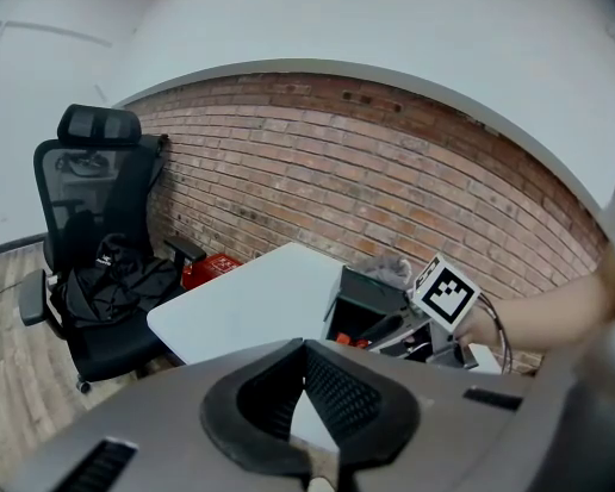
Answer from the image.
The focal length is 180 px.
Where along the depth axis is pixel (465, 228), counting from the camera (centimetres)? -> Roughly 54.1 centimetres.
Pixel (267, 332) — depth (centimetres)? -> 28.9 centimetres or so.
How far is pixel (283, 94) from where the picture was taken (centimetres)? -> That's 64.5 centimetres.
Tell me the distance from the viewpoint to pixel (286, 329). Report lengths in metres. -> About 0.315 metres from the camera.
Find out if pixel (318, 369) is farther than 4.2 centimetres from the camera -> Yes
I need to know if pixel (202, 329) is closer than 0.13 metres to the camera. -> No
